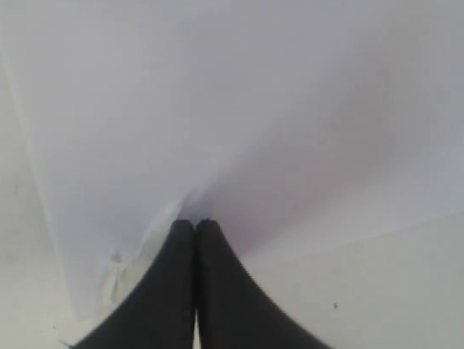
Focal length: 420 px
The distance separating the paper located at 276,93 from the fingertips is 5.2 cm.
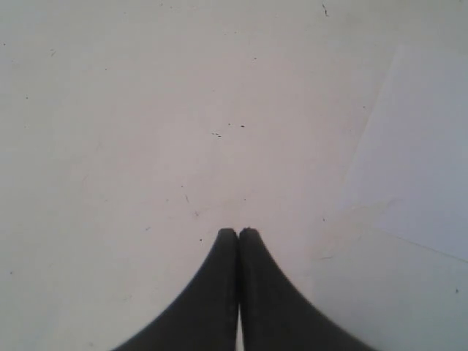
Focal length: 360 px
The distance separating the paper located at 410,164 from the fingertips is 20.5 cm.
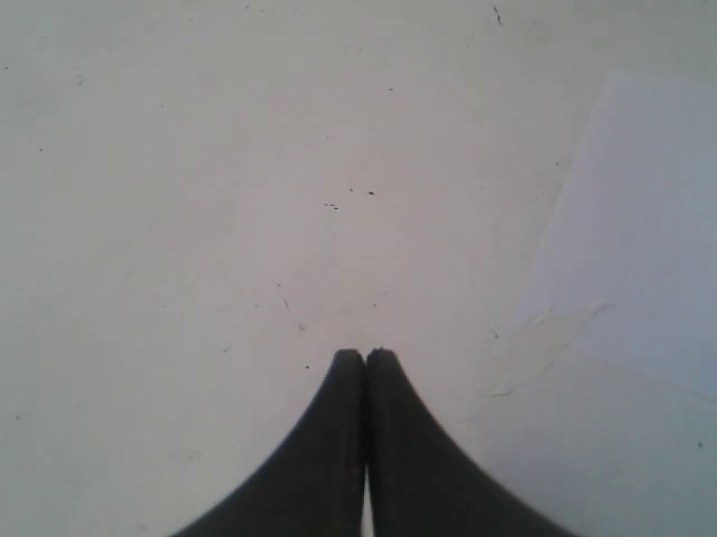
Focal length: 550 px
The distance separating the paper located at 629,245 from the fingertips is 20.8 cm.
